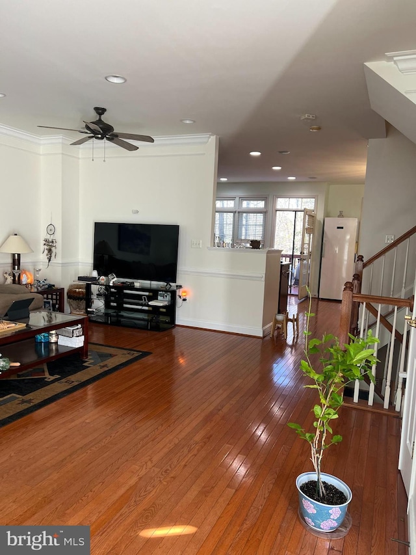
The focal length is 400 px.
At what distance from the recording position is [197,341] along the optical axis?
5.23 metres

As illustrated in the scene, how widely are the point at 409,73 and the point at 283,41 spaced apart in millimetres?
1066

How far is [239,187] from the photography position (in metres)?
10.5

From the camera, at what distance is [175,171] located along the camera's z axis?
19.1 ft

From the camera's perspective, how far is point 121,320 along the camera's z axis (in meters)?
6.06

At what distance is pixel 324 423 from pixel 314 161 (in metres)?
5.98

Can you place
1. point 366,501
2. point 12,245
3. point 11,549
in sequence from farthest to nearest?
1. point 12,245
2. point 366,501
3. point 11,549

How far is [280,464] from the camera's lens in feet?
8.07

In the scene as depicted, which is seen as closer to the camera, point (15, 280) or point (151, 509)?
point (151, 509)

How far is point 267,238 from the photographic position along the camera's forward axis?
10.3 meters

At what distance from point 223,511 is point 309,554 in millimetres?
449

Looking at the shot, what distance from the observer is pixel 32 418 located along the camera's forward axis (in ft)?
9.53

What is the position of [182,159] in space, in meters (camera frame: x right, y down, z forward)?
(-0.36, -1.71, 5.76)

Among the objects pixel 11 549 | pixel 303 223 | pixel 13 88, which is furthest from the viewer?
pixel 303 223

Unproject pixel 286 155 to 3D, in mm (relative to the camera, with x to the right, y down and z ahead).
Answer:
(1324, -2066, 6684)

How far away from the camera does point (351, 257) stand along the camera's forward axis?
9.27m

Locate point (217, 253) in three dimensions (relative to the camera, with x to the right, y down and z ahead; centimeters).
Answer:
(14, -35, 575)

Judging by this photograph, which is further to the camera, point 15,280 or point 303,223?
point 303,223

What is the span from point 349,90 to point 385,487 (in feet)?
10.9

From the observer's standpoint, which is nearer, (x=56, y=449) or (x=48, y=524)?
(x=48, y=524)

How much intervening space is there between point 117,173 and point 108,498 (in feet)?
16.6

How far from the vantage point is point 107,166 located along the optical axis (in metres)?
6.25

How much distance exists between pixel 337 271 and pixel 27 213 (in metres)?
6.74
